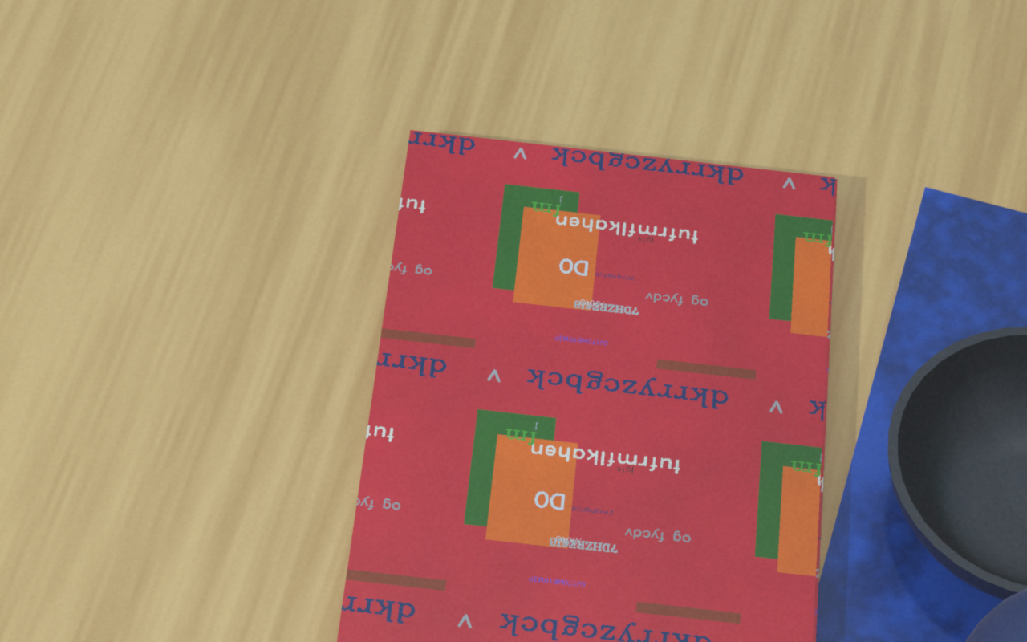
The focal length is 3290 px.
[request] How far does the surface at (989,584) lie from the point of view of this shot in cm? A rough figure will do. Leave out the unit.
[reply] 96
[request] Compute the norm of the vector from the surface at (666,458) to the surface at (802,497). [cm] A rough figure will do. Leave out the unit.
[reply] 4
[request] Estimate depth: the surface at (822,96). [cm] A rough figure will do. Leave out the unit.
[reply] 111
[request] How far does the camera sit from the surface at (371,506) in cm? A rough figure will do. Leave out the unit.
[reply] 99
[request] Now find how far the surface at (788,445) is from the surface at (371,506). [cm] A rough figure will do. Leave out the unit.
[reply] 13
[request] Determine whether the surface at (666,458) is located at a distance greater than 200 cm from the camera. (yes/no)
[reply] No.
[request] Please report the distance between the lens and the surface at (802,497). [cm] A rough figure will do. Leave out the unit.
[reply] 100
